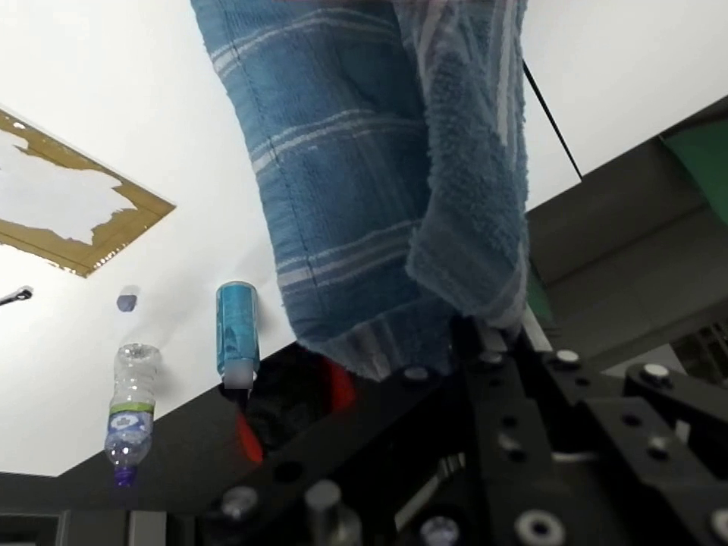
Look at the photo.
### Depth to the spot at pixel <679, 140>, please.
1.106 metres.

### Depth order question: does the spot at pixel <725, 130> come after the spot at pixel <605, 360> going away from the camera? (Y/N)
N.

### Checking: how far is the spot at pixel <221, 175> from my camera right now?
0.704 metres.

### Of the spot at pixel <183, 280> and the spot at pixel <149, 526>, which lies nearer to the camera?
The spot at pixel <183, 280>.

### camera to the spot at pixel <186, 393> distance pls
1.191 metres.

